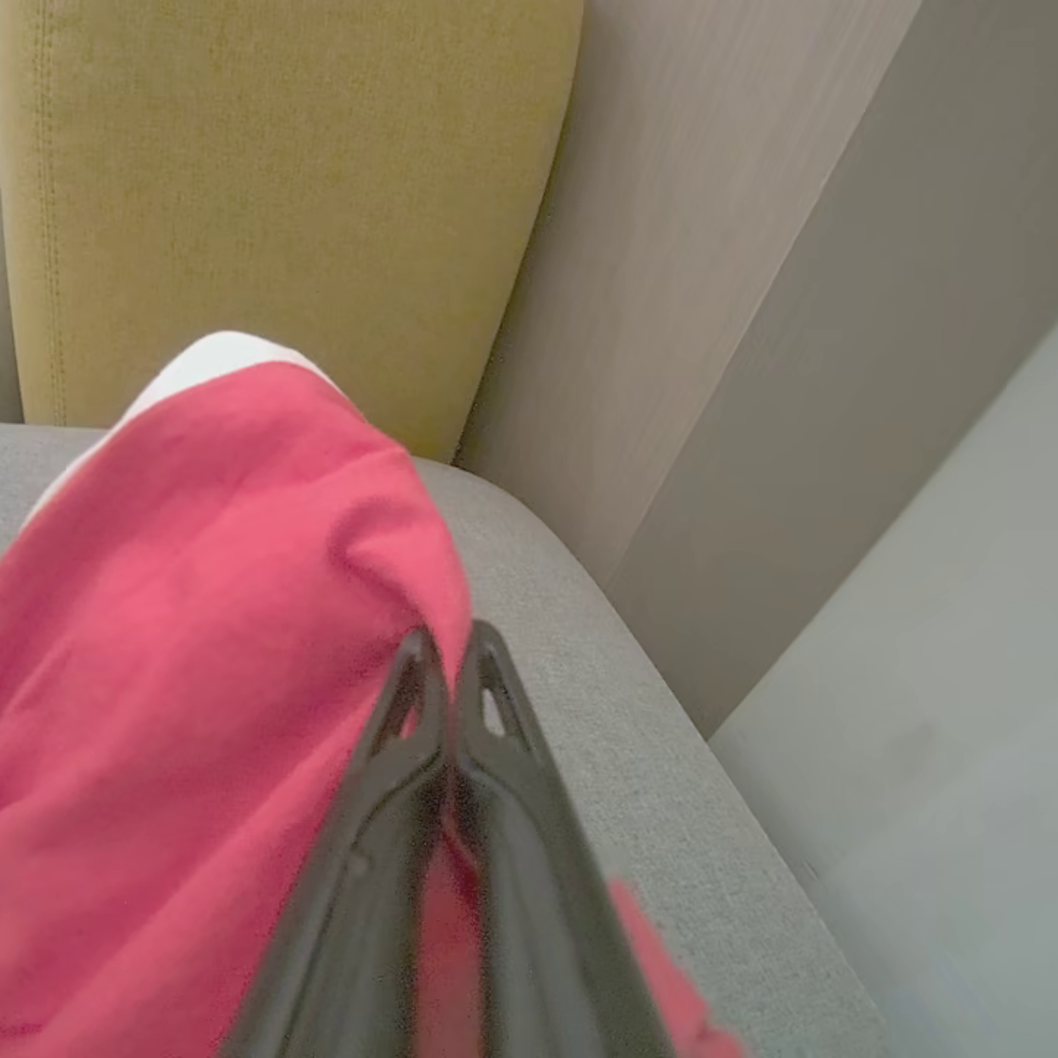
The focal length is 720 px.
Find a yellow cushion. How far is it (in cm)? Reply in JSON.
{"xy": [281, 193], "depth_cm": 38.4}
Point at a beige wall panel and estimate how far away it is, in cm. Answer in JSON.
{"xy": [751, 296], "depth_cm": 34.1}
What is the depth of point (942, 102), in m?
0.291
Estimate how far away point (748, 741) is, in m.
0.615
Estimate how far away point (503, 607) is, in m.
0.341
